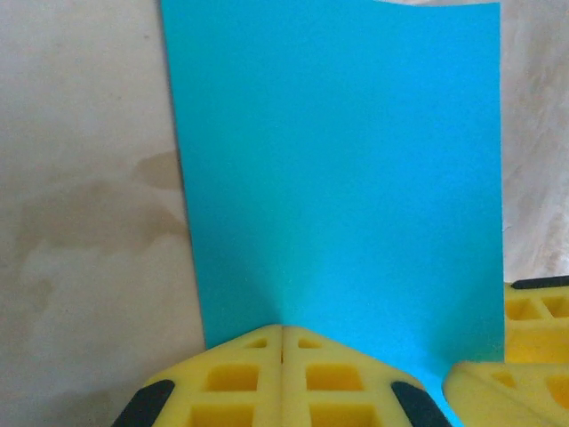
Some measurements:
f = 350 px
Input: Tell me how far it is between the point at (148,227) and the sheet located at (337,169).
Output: 4.5 centimeters.
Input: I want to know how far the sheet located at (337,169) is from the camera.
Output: 8.5 centimeters.
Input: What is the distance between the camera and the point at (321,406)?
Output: 5.8 centimeters.
